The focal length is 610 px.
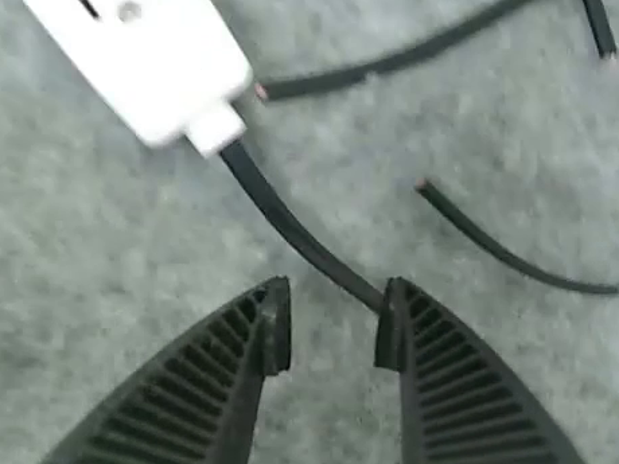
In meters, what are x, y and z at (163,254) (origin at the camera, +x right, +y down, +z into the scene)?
(-0.034, 0.005, 0.144)

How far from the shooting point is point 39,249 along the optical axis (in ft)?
0.448

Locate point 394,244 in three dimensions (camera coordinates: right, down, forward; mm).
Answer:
(23, 3, 159)

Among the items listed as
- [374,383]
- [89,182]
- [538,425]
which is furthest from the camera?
[374,383]

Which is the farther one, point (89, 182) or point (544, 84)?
point (544, 84)

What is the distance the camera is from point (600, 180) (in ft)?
0.580

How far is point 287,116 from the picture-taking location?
0.150 meters

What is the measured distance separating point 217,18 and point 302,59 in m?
0.031

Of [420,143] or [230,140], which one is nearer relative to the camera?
[230,140]

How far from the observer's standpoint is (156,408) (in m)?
0.093

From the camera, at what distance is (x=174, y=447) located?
0.088 metres

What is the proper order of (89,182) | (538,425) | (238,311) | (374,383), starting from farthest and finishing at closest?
(374,383)
(89,182)
(238,311)
(538,425)

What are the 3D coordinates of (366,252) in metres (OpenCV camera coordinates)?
(0.015, 0.005, 0.157)

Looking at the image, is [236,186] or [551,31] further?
[551,31]

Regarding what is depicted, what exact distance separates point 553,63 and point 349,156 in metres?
0.069

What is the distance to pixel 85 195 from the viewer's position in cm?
13.9

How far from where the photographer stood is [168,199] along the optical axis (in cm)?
14.4

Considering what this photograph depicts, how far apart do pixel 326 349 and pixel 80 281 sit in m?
0.060

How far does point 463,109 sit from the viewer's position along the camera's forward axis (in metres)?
0.164

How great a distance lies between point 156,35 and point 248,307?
0.057 metres

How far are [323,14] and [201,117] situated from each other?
0.048 meters

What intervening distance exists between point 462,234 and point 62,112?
0.343 feet

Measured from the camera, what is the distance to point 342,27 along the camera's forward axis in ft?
0.502
